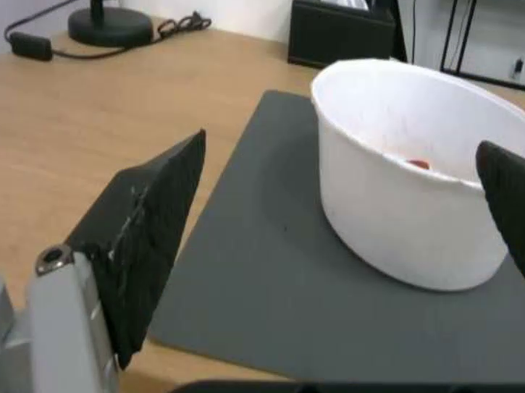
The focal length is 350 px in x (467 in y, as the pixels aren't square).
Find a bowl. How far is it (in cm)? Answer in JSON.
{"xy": [413, 182], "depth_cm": 25.8}
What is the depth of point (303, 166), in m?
0.43
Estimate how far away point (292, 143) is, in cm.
46.7
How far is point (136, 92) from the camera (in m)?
0.53
